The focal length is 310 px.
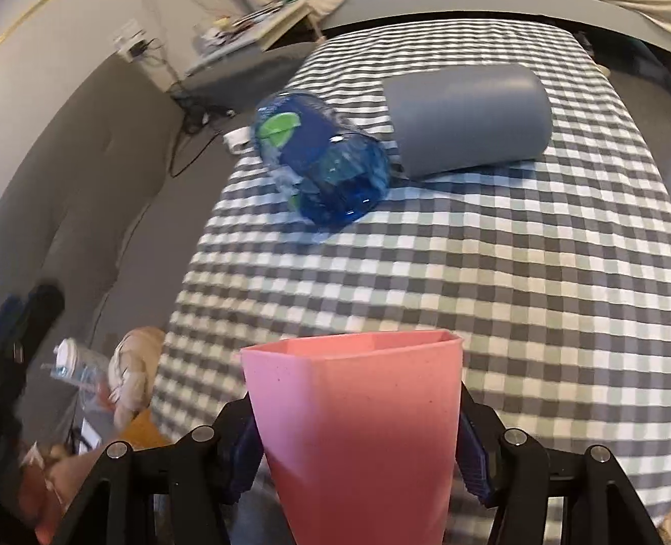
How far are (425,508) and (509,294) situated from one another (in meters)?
0.121

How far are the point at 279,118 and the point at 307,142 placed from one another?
4.4cm

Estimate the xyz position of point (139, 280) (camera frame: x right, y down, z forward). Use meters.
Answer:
(-0.481, 0.011, 0.655)

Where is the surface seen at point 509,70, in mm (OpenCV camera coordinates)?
(101, -126, 138)

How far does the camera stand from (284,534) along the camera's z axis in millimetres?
133

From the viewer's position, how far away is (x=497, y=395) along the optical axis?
130mm

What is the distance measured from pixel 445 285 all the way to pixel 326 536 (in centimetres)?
13.8

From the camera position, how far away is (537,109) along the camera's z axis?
137mm

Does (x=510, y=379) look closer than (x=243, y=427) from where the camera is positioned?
No

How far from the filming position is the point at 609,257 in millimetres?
131

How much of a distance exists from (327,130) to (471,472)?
178 mm

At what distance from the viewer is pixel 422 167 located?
0.180 meters

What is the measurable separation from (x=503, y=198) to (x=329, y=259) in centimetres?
12.1

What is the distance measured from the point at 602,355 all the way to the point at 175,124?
3.656 ft

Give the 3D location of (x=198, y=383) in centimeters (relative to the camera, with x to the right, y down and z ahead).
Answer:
(-10.0, 7.9, 20.1)

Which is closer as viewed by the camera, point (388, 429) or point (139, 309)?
point (388, 429)

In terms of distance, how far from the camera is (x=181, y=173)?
0.796 meters

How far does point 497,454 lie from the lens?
63 mm

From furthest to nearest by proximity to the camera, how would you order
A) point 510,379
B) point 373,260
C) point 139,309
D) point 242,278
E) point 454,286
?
point 139,309
point 242,278
point 373,260
point 454,286
point 510,379

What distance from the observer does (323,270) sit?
0.202 m

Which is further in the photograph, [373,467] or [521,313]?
[521,313]

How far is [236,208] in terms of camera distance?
27.0 centimetres

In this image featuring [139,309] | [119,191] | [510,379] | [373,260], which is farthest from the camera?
[119,191]
